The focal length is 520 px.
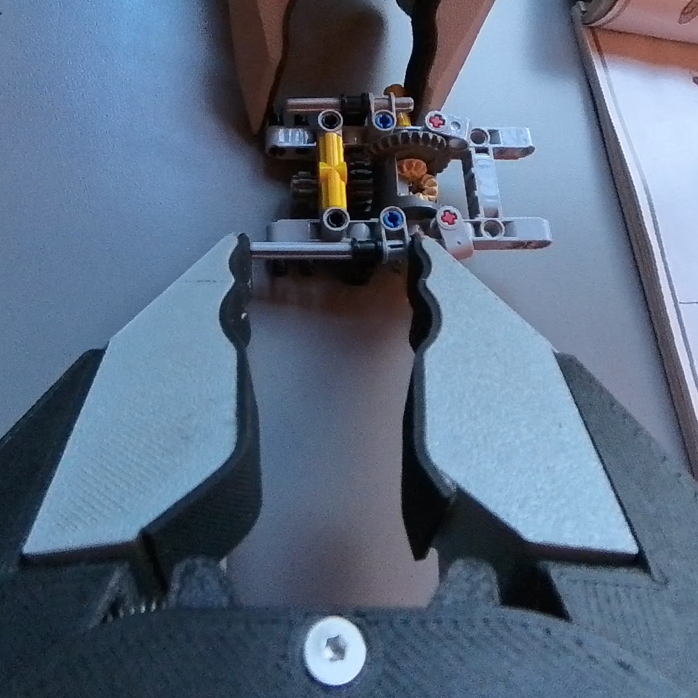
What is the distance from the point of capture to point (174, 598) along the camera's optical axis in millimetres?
60

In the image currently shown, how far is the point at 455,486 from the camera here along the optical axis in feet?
0.240

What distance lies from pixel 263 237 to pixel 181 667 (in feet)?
0.409

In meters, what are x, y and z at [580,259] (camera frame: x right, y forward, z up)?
(0.086, 0.194, 0.036)

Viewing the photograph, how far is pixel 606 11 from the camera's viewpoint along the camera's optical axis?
0.669 feet

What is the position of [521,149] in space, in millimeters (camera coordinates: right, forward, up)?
(56, 165, 67)

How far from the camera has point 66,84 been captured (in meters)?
0.147

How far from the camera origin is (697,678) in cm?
5.7

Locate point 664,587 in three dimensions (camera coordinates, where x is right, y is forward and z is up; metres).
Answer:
(0.035, 0.064, -0.026)

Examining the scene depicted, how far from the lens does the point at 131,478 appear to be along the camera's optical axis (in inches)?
2.83

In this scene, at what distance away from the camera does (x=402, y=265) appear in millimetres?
167

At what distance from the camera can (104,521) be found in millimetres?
67

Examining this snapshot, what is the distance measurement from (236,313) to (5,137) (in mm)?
97

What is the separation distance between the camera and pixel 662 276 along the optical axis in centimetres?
19.6
